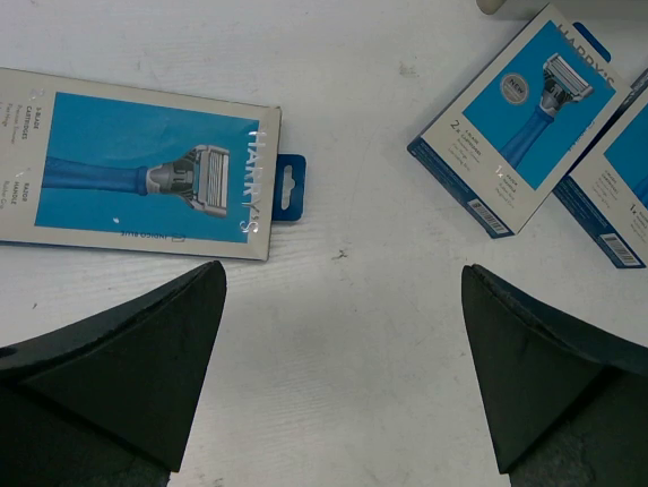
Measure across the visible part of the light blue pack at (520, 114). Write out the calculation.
True size ~ 11.0 cm
Opposite edges: (480, 74), (571, 165)
Size in pixels = sqrt((571 - 480)**2 + (165 - 74)**2) = 129 px
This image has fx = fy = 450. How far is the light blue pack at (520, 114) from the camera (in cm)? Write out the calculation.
Distance = focal length * true size / size in pixels = 450 * 11.0 / 129 = 38.4 cm
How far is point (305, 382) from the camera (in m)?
0.339
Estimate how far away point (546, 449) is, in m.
0.085
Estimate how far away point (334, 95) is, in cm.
37.2
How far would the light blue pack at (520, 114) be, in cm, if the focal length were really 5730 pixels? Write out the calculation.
Distance = focal length * true size / size in pixels = 5730 * 11.0 / 129 = 488.6 cm
